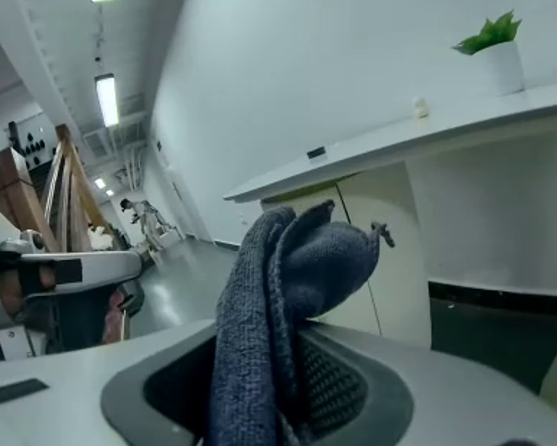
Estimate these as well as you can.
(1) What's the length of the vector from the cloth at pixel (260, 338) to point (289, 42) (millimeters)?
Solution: approximately 1063 millimeters
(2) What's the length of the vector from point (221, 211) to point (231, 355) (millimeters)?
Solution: approximately 2232 millimeters
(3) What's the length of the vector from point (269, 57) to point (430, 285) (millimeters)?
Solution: approximately 1238 millimeters
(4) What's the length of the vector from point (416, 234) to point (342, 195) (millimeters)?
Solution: approximately 229 millimeters
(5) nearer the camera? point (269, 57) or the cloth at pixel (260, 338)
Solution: the cloth at pixel (260, 338)
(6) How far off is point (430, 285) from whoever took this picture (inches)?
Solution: approximately 32.4 inches
